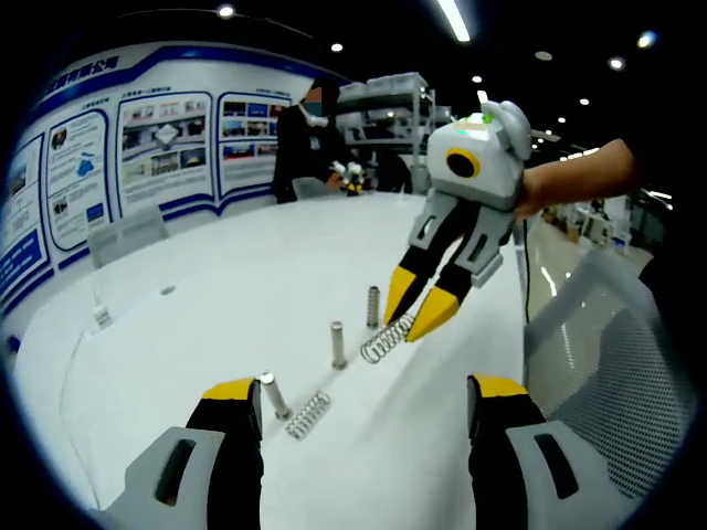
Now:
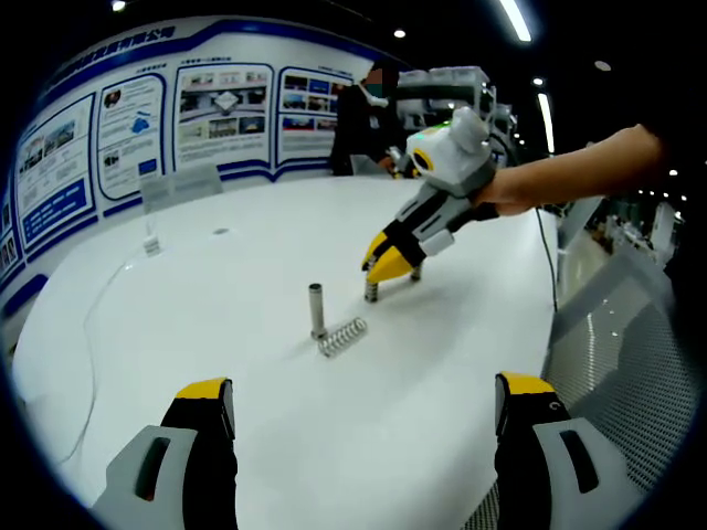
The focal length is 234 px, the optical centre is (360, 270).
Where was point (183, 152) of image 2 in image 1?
[128, 193]
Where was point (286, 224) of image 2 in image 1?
[232, 274]
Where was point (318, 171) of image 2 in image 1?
[262, 199]
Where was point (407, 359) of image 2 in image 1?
[379, 423]
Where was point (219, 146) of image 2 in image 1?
[162, 183]
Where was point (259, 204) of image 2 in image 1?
[203, 250]
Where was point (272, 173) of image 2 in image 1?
[217, 206]
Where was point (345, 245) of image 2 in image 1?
[294, 293]
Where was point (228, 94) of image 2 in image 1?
[168, 127]
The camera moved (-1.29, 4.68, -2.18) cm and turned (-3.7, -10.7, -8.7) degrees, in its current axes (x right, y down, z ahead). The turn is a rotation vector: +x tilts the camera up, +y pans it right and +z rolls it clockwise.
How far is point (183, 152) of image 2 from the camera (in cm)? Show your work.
Match in image 1: (128, 193)
Lens distortion: too large to triangulate
Depth ≈ 139.0 cm
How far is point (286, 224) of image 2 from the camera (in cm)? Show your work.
Match in image 1: (232, 274)
Lens distortion: too large to triangulate
Depth ≈ 50.7 cm
